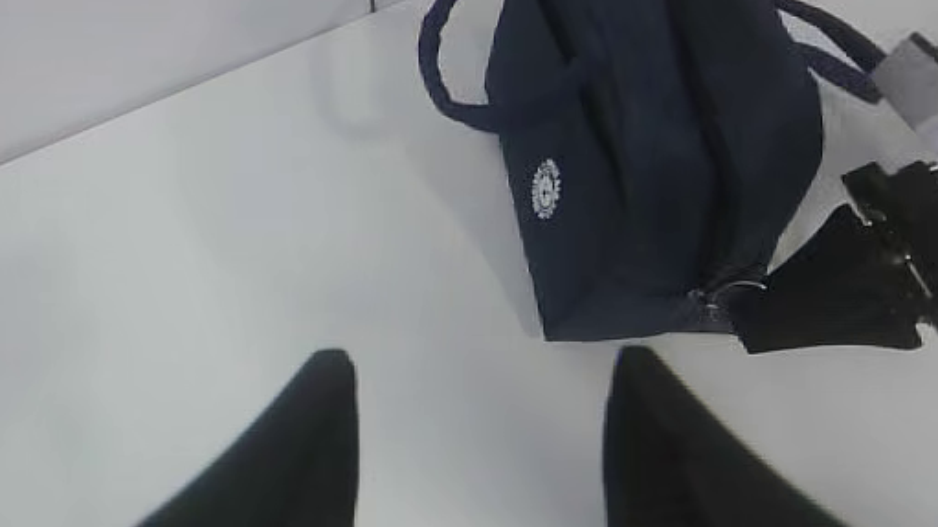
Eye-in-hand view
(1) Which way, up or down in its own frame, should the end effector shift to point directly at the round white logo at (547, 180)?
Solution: down
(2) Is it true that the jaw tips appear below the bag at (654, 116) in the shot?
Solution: yes
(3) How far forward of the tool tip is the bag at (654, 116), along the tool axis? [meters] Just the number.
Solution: 0.277
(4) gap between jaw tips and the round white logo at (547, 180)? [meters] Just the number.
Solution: 0.357
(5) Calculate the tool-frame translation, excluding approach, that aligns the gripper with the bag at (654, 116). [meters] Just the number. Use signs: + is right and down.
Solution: 0.078, 0.042
